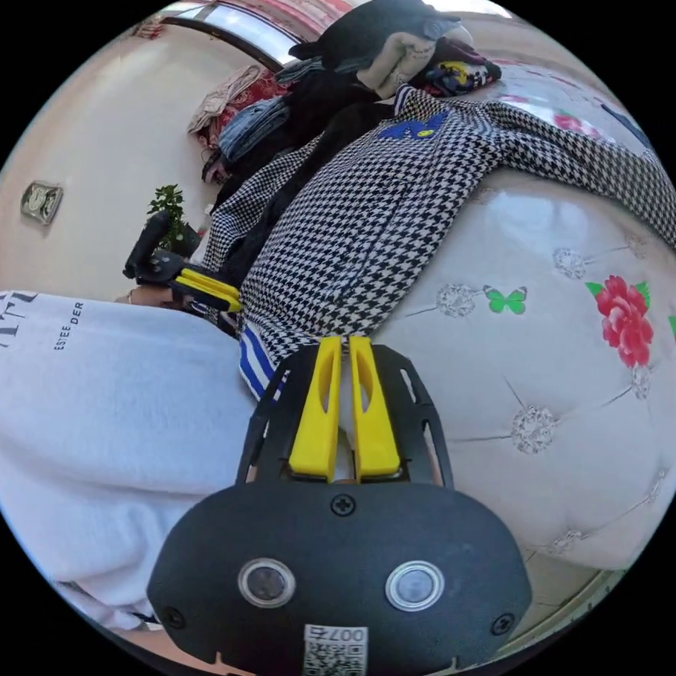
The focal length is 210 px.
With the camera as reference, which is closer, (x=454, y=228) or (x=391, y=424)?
(x=391, y=424)

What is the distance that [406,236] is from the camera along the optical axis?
0.16 m

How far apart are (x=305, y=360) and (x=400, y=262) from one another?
0.11 meters

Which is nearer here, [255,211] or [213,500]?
[213,500]

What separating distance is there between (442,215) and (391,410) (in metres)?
0.16

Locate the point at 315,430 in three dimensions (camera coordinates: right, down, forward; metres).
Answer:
(-0.008, 0.033, 0.069)

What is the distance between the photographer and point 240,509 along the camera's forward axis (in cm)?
4.0

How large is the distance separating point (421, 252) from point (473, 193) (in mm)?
103

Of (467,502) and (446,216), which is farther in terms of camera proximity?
(446,216)

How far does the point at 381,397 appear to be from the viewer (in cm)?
8.0

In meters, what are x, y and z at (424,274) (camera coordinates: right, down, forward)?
(0.072, -0.053, 0.162)

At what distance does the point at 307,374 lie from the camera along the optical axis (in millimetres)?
93

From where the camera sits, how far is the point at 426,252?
0.501 ft

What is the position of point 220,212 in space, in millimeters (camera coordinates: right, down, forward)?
(-287, -309, 411)

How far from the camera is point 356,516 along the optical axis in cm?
4.0

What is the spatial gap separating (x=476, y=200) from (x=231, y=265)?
419 millimetres

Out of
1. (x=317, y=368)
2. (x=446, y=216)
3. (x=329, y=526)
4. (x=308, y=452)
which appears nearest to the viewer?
(x=329, y=526)

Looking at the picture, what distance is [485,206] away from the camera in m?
0.15

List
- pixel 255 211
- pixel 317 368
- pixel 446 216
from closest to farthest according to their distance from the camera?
pixel 317 368
pixel 446 216
pixel 255 211

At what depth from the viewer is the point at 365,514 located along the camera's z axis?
0.04 metres

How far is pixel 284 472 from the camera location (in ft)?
0.19

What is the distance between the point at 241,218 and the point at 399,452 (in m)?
0.58

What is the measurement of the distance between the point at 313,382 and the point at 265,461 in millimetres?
39
